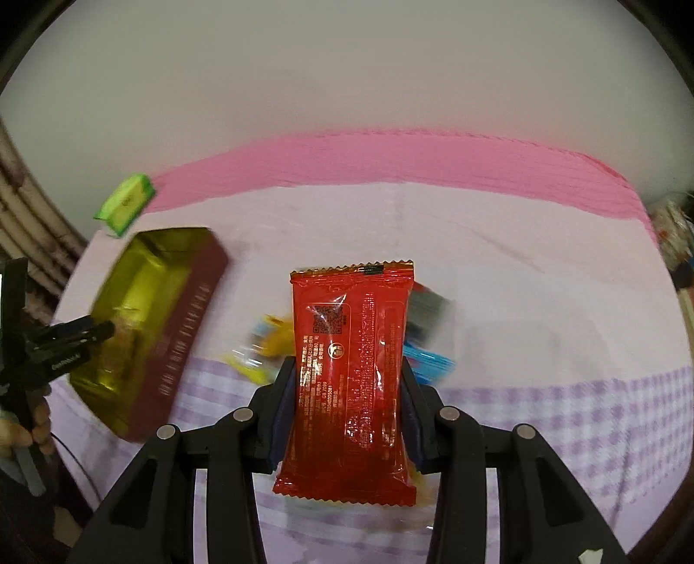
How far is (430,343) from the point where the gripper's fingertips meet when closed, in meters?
0.087

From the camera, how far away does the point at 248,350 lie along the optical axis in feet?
0.724

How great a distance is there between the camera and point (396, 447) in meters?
0.088

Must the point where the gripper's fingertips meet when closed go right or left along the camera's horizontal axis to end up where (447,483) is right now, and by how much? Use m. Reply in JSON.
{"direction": "right", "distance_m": 0.024}

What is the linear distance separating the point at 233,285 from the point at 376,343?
214 millimetres

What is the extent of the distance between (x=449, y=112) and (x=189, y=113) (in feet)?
1.509

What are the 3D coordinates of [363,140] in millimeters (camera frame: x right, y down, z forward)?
(28, -250, 379)

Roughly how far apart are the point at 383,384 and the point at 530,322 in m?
0.156

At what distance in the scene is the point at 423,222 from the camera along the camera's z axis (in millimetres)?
260

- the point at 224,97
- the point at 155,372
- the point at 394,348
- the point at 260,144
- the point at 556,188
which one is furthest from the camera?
the point at 260,144

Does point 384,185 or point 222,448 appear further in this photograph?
point 384,185

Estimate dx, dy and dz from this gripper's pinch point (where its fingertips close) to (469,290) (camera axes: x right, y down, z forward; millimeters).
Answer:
(102, -40, 77)

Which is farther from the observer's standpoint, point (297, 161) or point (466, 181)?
point (297, 161)

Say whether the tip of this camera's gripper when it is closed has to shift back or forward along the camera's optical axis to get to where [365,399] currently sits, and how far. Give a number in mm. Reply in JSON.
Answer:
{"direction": "back", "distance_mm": 33}

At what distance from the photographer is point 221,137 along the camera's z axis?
404mm

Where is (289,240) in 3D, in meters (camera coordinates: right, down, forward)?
(-0.062, -0.061, 0.288)

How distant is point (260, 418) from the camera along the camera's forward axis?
76 millimetres

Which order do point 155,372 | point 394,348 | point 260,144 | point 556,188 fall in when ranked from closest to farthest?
point 394,348 < point 155,372 < point 556,188 < point 260,144

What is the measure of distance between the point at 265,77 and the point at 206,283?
1.094 ft

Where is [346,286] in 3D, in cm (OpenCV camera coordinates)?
(0.0, -0.4, 11.3)

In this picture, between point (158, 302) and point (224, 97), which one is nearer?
point (158, 302)

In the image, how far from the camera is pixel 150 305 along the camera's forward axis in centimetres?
28.4

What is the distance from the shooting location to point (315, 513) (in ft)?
0.449

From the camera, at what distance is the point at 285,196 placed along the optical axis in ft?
1.115

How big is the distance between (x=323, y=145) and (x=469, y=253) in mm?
314

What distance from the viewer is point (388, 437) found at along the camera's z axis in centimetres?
9.0

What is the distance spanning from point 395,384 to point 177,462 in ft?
0.267
